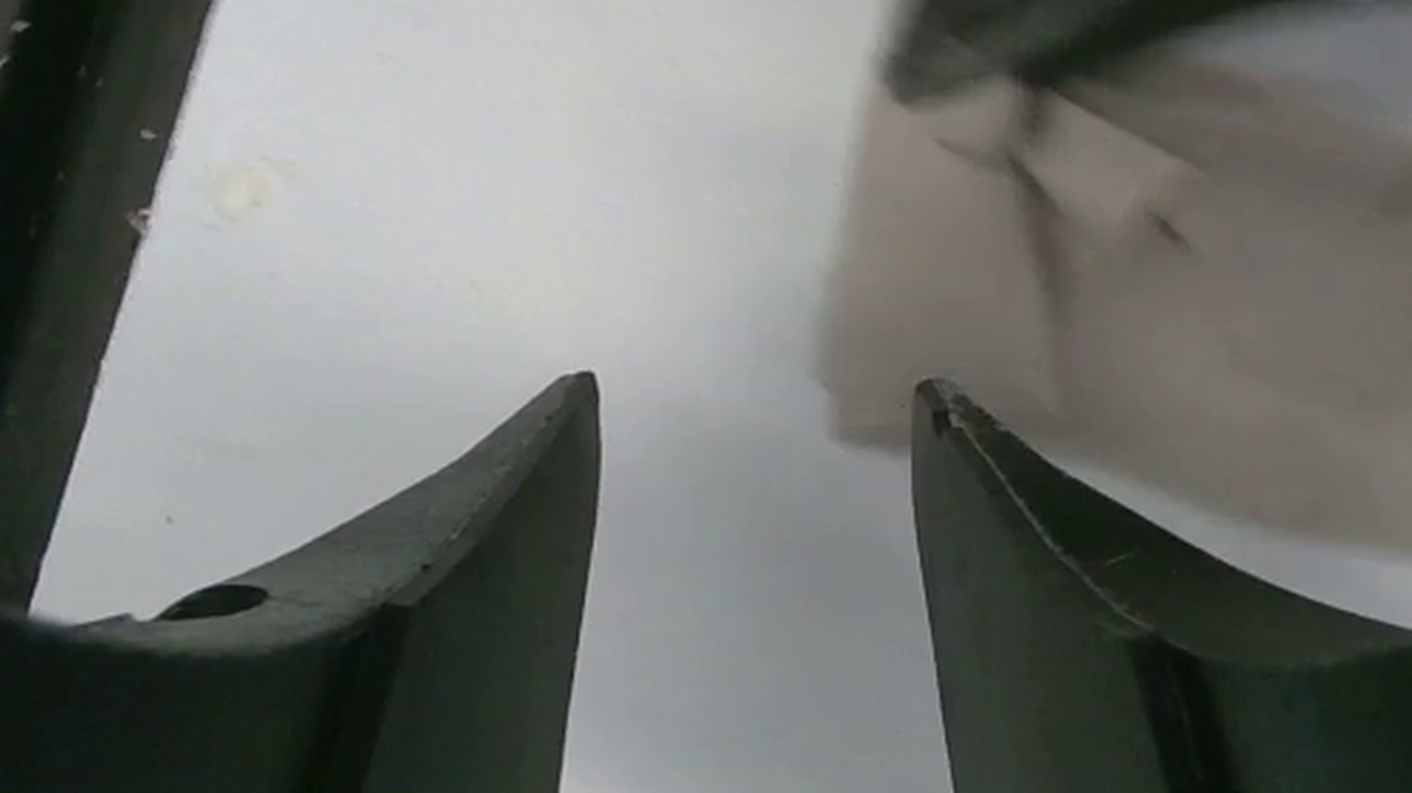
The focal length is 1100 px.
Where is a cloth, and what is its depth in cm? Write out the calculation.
Position in the image: (1202, 279)
Endpoints: (1131, 473), (1209, 69)
Span in the image = √((1209 − 1131)² + (473 − 69)²) = 411 px
Real span ≈ 8.4 cm
Distance from the camera = focal length × real span ÷ span in the image = 1100 × 8.4 ÷ 411 = 22.5 cm
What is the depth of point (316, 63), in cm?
22.3
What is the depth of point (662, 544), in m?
0.22
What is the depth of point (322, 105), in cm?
22.3
